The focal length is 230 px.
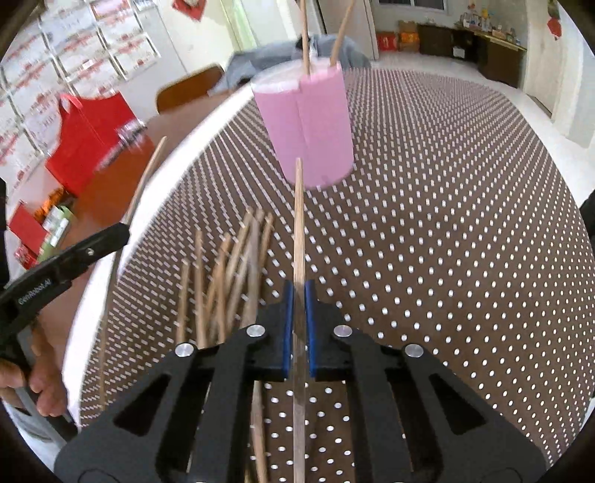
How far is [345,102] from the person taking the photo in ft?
0.615

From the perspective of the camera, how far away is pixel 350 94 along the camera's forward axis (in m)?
0.347

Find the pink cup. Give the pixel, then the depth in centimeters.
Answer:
(309, 126), 18.5 centimeters

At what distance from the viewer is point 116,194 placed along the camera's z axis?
1.213ft

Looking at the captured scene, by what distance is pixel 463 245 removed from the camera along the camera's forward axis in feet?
0.498

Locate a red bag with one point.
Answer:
(89, 138)

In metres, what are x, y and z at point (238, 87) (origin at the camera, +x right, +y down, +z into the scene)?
(-0.161, -0.395, 0.537)

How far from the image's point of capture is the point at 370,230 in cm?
18.3

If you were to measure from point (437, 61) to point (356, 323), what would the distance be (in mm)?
4132

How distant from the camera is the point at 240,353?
0.212 feet

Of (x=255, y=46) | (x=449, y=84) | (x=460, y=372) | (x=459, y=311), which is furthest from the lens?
(x=255, y=46)

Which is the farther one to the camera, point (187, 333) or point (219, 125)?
point (219, 125)

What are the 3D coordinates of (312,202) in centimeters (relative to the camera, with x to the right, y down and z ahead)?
(1.5, -2.6, 21.6)

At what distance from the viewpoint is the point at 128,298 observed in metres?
0.202

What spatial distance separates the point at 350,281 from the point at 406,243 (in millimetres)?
55

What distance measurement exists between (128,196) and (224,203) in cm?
25.2

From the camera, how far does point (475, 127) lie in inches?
9.12

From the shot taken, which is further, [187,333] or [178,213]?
[178,213]

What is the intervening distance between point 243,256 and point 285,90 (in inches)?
5.65

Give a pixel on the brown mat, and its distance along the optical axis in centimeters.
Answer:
(446,223), 16.7 centimeters
